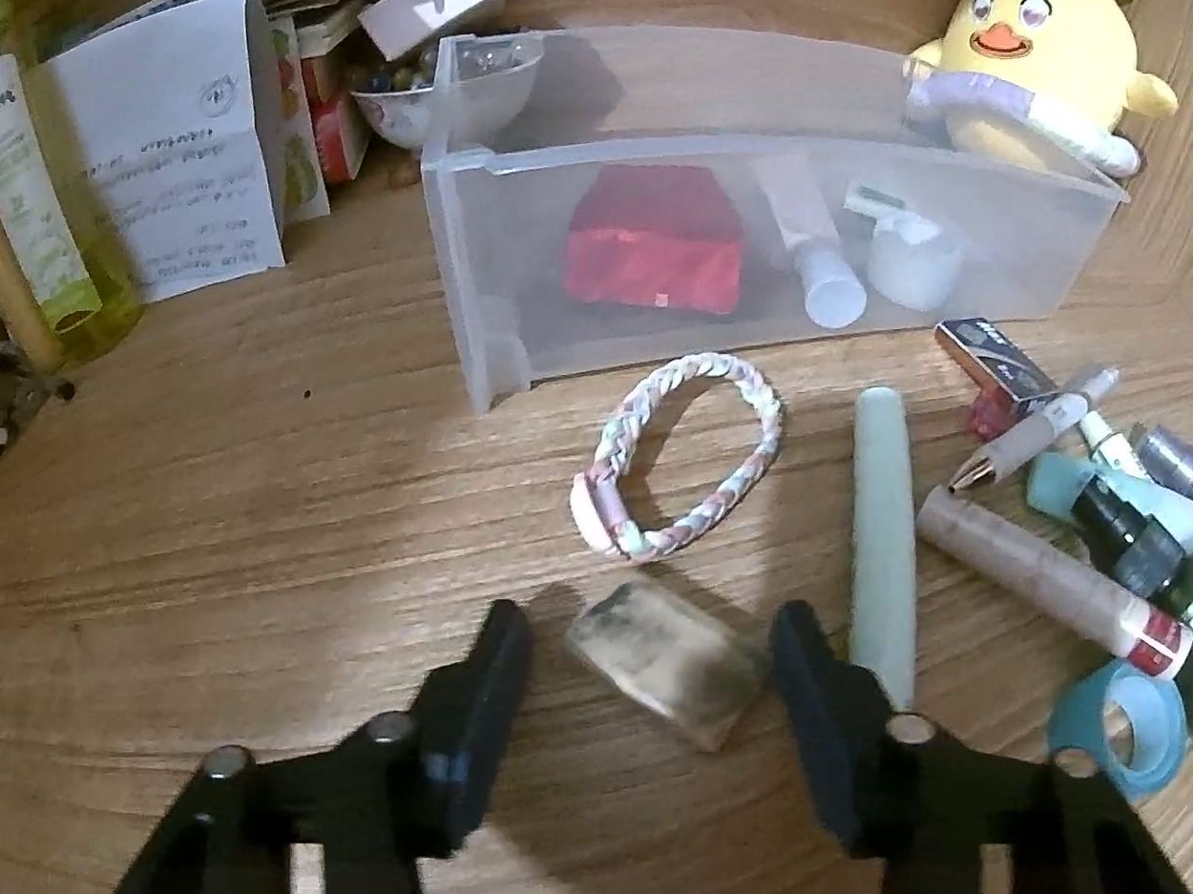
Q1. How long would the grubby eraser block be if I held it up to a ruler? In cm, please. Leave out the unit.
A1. 3.9

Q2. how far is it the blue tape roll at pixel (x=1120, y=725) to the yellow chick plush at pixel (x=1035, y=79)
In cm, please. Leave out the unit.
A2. 34.8

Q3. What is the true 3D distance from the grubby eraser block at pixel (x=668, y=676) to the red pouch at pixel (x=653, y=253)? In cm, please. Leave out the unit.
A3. 10.2

